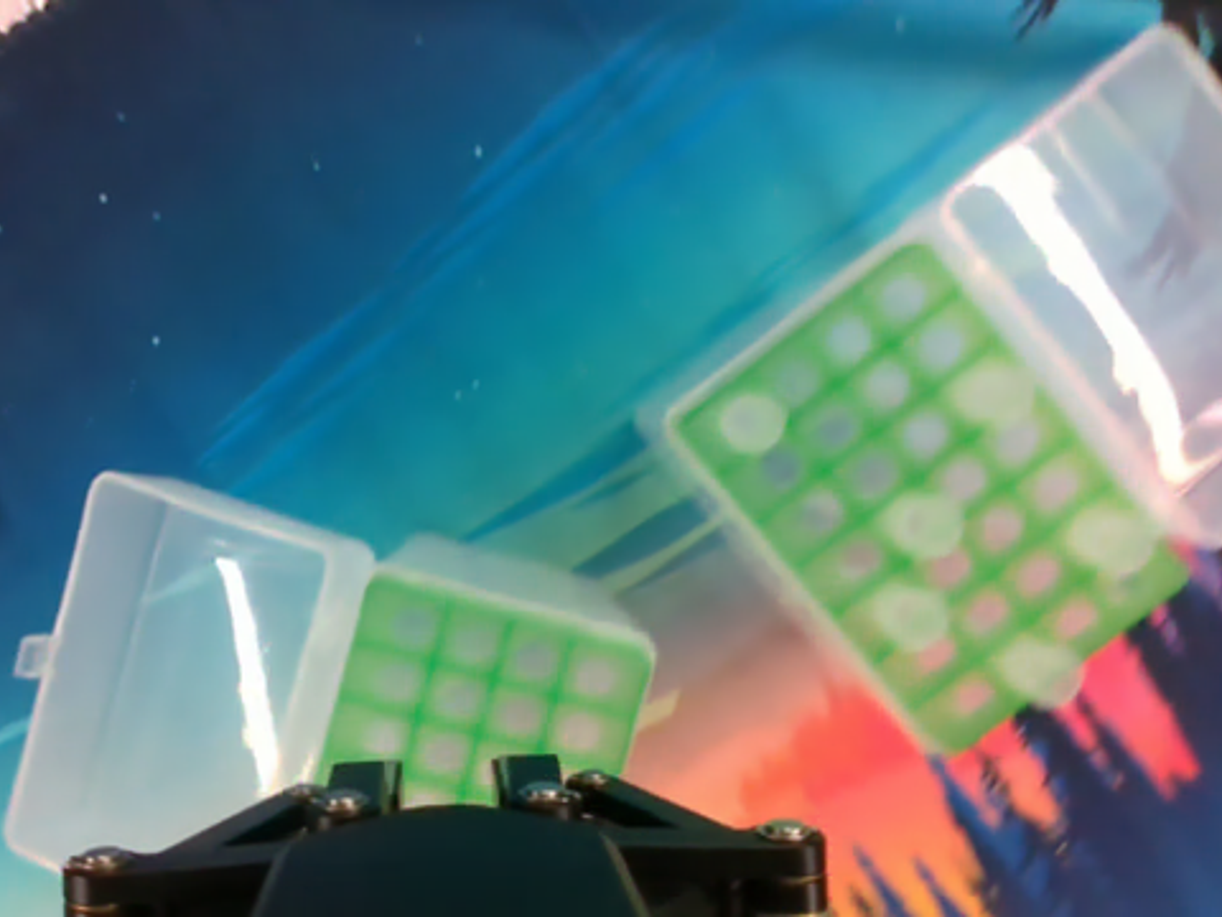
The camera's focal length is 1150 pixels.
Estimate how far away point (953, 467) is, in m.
0.315
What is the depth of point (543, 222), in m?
0.447
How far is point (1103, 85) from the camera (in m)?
0.431
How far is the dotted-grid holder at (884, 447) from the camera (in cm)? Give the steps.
Actual size ≈ 12.2 cm
Opposite edges: (787, 329), (1078, 686)
Size in the image = sqrt((1078 - 787)^2 + (686 - 329)^2) = 461 px
Distance = focal length * actual size / size in the image = 1150 * 12.2 / 461 = 30.4 cm
